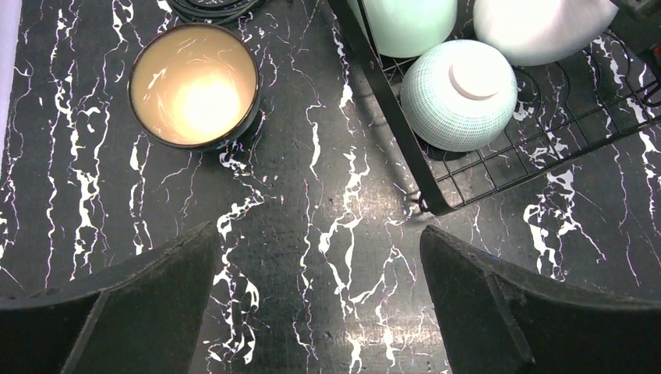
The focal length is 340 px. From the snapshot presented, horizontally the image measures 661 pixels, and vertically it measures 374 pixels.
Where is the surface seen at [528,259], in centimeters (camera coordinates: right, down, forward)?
(20.8, 7.0, 33.9)

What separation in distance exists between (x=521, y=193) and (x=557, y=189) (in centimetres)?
3.8

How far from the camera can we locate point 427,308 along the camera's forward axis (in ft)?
1.095

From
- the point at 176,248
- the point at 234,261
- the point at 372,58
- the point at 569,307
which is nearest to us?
the point at 569,307

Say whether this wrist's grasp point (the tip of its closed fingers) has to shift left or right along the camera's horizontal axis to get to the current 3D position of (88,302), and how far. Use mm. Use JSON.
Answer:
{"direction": "left", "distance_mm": 45}

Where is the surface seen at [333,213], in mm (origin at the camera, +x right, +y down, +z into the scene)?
(9, 24, 351)

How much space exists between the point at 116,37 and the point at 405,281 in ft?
1.401

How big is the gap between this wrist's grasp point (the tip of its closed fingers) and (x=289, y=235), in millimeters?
204

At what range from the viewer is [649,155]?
13.96 inches

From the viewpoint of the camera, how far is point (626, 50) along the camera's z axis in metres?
0.373

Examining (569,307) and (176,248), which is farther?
(176,248)

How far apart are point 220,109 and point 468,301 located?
267 mm

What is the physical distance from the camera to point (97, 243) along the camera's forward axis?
0.351m

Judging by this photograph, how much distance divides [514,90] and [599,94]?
0.152 meters

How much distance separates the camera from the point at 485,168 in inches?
14.01

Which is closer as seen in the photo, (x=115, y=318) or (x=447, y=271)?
(x=115, y=318)

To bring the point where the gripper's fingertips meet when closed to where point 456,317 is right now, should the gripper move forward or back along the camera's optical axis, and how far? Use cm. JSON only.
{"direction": "back", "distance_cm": 4.0}

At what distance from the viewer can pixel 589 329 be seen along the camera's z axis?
0.055 meters

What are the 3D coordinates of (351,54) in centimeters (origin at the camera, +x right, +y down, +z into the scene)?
(3.1, -15.3, 38.1)

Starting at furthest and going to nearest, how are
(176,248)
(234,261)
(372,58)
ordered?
(234,261), (372,58), (176,248)

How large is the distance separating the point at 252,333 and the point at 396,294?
0.148 meters

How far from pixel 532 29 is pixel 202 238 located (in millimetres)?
319

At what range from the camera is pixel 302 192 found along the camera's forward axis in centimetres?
35.6

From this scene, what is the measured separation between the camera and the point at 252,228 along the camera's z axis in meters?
0.351

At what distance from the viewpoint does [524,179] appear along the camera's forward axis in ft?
1.157

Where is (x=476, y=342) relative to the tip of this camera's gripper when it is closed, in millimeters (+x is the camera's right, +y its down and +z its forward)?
(46, 26, -54)

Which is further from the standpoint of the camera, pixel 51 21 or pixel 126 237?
pixel 51 21
